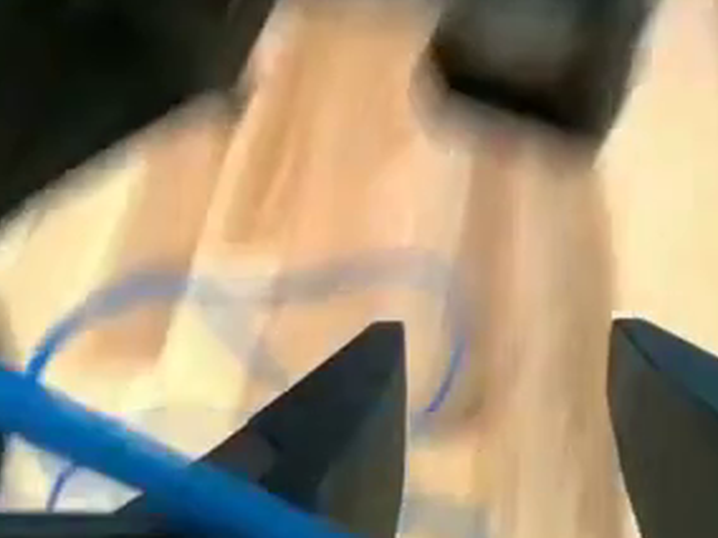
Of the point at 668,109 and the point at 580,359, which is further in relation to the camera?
the point at 668,109

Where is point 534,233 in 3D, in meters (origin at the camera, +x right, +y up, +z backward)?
(0.068, 0.014, -0.311)

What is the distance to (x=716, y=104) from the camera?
1.071 ft

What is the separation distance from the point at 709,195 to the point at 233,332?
0.19 meters

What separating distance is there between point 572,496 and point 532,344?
2.18 inches

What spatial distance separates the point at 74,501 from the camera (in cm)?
29.4

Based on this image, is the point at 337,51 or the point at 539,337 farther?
the point at 337,51

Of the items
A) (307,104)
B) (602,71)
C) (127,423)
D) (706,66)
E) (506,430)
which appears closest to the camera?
(602,71)

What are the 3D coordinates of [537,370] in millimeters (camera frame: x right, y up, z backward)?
(61, -34, -276)

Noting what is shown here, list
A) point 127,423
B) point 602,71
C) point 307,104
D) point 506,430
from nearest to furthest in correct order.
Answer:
1. point 602,71
2. point 506,430
3. point 127,423
4. point 307,104

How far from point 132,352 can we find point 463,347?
13.1cm

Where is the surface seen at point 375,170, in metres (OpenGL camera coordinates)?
(0.008, 0.043, -0.354)

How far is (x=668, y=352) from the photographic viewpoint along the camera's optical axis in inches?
3.55

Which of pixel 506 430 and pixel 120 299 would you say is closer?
pixel 506 430

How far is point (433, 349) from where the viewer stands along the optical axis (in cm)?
29.2

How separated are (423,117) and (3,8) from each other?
28.0 cm

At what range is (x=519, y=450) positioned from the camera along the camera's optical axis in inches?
10.29

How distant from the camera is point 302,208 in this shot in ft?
1.15

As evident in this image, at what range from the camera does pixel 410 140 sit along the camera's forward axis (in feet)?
1.18

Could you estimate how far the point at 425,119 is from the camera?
0.36m

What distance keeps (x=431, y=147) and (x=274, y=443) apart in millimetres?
292

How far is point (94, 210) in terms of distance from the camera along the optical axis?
38.4cm

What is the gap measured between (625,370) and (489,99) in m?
0.05
